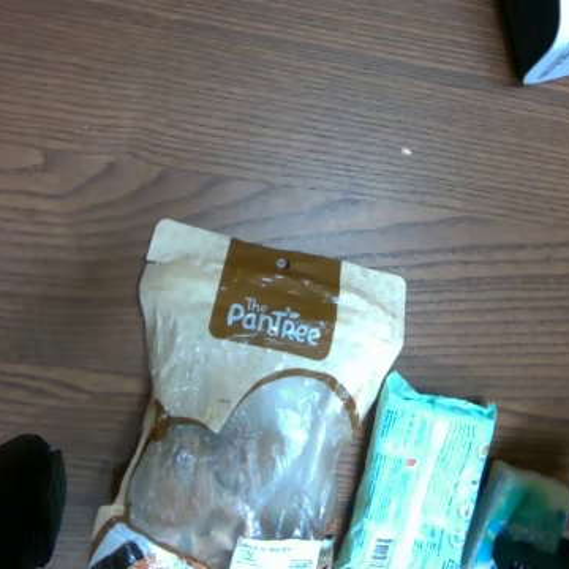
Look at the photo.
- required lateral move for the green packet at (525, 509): right
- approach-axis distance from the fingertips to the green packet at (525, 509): 5.9 inches
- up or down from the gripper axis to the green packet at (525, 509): down
